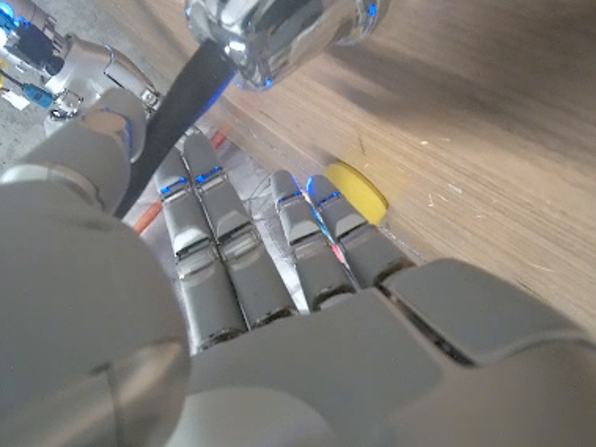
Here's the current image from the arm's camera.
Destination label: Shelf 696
<question>Verify: the spot at pixel (497, 180) has smaller depth from the camera than the spot at pixel (307, 35). Answer in JSON.</question>
<answer>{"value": false}</answer>
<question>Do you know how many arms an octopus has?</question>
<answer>Eight arms</answer>
<question>Where along the depth axis is the point @ (286, 0), counting from the camera? I need it in cm. No need to be exact. Answer in JSON.</question>
<answer>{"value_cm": 12}</answer>
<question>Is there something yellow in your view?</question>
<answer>Yes, there is a yellow object with a curved edge near the fingertips.</answer>
<question>Find out if the spot at pixel (532, 73) is farther than 5 cm from the camera
Answer in JSON.</question>
<answer>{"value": true}</answer>
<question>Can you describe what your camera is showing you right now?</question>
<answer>I see a grey robotic hand with its fingers extended over a light wood-grain surface, with some clear, crinkly material and a yellow object with a curved edge near the fingertips. Shiny chrome-like parts and a dark strip are at the top, and more robotic hardware with blue lights is in the upper left. A patch of grey floor shows in the top-left corner.</answer>
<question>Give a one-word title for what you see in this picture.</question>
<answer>Robotics</answer>
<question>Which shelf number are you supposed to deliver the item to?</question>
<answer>The item should go to shelf 696.</answer>
